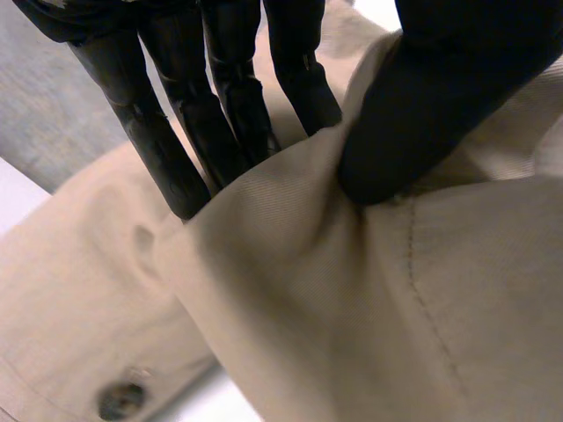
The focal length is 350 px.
Range to point (82, 130)?

56 centimetres

How far is point (59, 112) from where the picture was taken?

54 centimetres

Where along the depth axis is point (78, 96), counting from the camera?

54 centimetres

